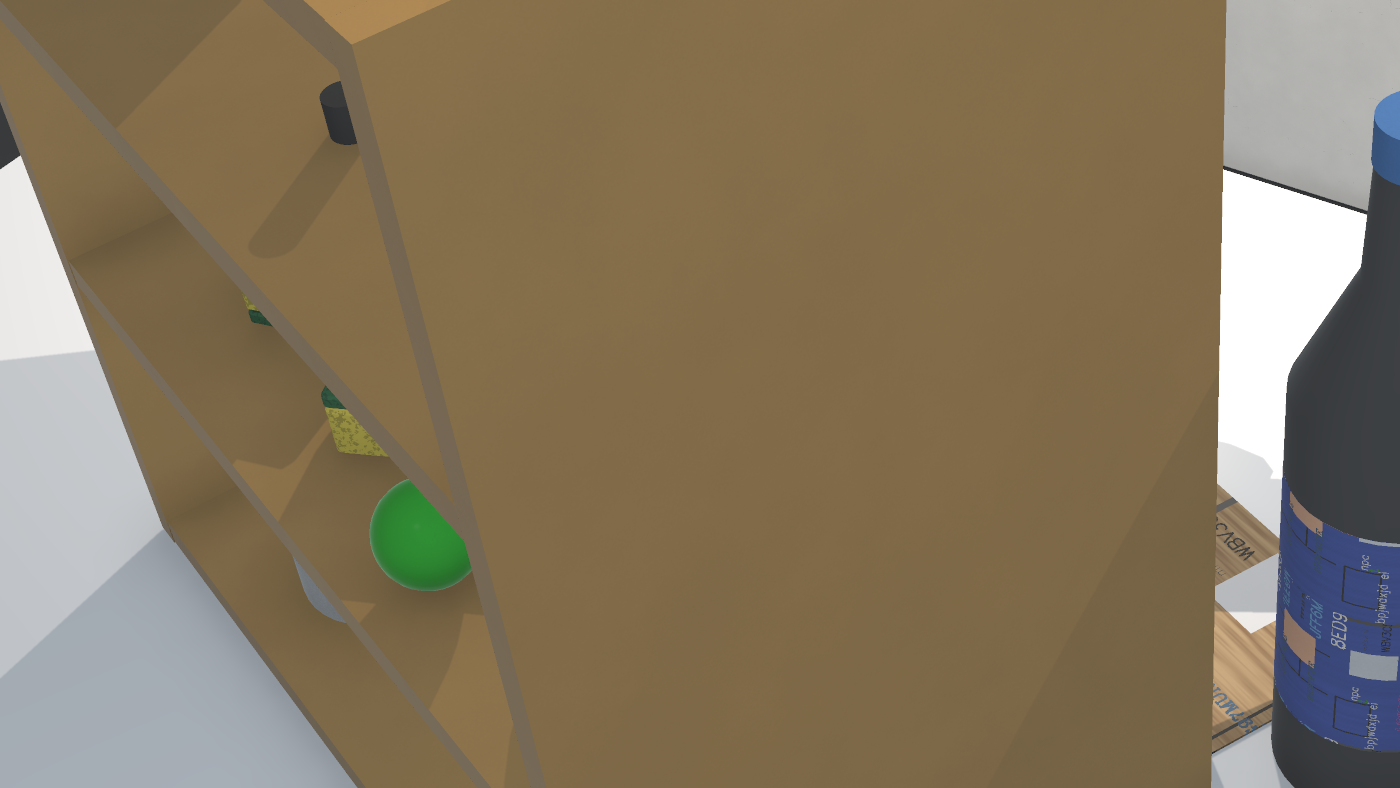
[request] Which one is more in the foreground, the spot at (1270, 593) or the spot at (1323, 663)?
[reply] The spot at (1323, 663)
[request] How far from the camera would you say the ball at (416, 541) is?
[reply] Approx. 819 millimeters
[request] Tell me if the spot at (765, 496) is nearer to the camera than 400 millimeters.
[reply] No
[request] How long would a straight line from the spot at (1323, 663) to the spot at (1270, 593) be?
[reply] Approx. 137 millimeters
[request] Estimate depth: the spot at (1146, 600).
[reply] Approx. 837 millimeters
